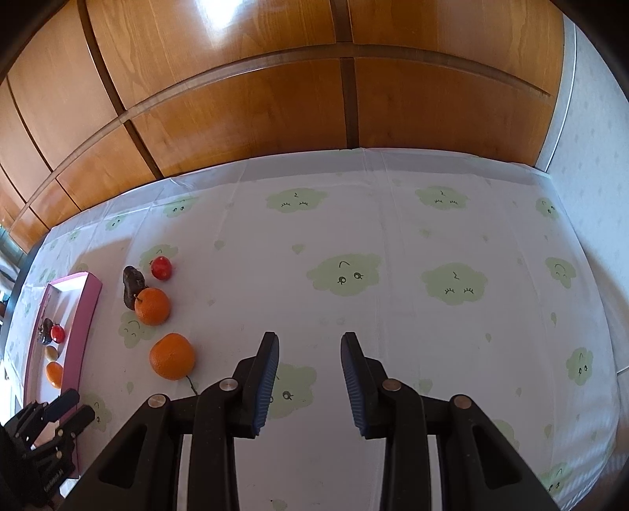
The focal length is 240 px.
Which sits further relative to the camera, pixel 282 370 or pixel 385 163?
pixel 385 163

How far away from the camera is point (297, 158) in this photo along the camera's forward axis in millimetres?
332

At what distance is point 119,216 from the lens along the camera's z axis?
0.35 m

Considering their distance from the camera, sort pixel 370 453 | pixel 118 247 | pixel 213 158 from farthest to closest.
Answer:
pixel 213 158, pixel 118 247, pixel 370 453

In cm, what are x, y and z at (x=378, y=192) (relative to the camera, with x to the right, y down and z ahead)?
(8.4, -9.9, 27.3)

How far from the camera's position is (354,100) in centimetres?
28.1

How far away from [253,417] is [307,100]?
14.63 inches

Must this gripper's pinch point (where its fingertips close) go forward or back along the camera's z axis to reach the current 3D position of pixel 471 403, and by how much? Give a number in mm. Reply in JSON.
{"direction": "back", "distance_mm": 69}

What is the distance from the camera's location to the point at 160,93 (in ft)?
0.83

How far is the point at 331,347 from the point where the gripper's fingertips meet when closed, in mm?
65

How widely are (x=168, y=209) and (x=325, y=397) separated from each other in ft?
1.11

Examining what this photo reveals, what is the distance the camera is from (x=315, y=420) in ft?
0.52

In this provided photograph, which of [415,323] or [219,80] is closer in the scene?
[415,323]

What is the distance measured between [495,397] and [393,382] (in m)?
0.15

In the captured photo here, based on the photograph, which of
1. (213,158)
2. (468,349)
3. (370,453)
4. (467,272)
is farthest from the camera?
(213,158)

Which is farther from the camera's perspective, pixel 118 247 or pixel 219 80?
pixel 118 247

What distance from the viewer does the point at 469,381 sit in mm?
152

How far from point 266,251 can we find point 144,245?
200mm

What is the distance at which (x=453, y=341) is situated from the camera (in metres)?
0.17

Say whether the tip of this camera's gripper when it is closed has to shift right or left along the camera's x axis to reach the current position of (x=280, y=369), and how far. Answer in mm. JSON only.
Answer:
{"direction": "left", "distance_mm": 24}

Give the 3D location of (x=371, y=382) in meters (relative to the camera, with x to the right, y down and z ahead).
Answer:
(0.022, 0.039, 0.079)

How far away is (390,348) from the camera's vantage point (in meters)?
0.18

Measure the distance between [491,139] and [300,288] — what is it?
1.343 ft

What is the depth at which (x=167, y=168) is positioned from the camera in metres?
0.39

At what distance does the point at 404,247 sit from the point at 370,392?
7.24 inches

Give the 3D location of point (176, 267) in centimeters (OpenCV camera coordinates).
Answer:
(-15.8, -0.8, 25.7)

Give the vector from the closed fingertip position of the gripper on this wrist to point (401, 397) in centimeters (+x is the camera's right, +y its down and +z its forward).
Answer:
(3.0, 0.5, -6.0)
